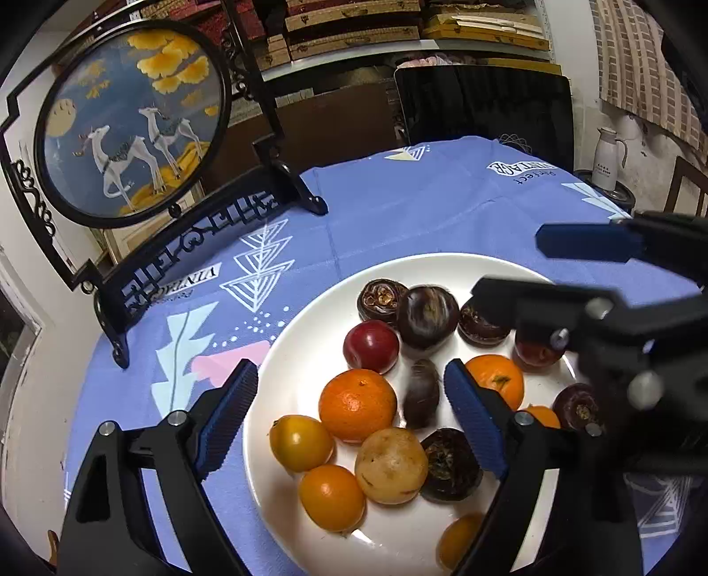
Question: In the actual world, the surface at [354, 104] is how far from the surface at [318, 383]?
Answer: 105.3 cm

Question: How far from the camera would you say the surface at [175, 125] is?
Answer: 25.7 cm

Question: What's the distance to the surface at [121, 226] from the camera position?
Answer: 26.4 cm

